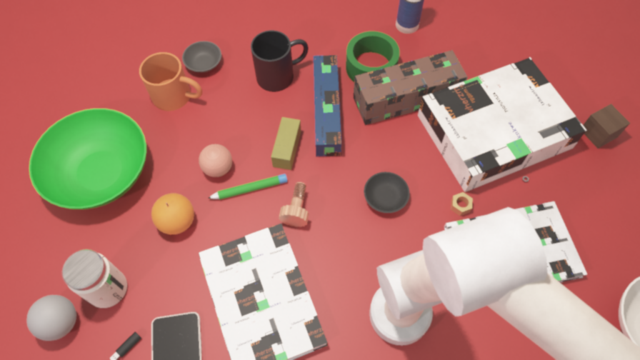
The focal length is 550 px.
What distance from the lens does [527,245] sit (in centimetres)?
43.5

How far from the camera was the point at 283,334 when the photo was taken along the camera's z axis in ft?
2.670

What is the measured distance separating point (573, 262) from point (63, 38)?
1046 millimetres

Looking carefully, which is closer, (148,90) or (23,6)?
(148,90)

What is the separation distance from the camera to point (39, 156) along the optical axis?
36.86 inches

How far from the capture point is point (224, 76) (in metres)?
1.065

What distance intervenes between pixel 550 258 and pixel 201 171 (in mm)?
603

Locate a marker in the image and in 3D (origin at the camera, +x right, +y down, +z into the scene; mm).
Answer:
(249, 187), at (-121, 13, 937)

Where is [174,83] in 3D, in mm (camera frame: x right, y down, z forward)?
(-259, -171, 973)

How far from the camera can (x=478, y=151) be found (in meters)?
0.911

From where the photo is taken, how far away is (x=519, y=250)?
1.424 feet

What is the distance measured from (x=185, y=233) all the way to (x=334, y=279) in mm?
261

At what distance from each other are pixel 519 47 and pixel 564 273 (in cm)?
47.4

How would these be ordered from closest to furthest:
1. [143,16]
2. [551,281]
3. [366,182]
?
[551,281] < [366,182] < [143,16]

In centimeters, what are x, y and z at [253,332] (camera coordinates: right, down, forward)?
(-9.9, 22.8, 81.6)

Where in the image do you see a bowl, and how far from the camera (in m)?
(88, 158), 0.977 m

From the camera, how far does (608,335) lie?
0.459 meters

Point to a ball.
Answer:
(51, 317)

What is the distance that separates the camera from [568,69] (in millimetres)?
1064

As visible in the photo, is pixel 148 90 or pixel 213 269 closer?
pixel 213 269
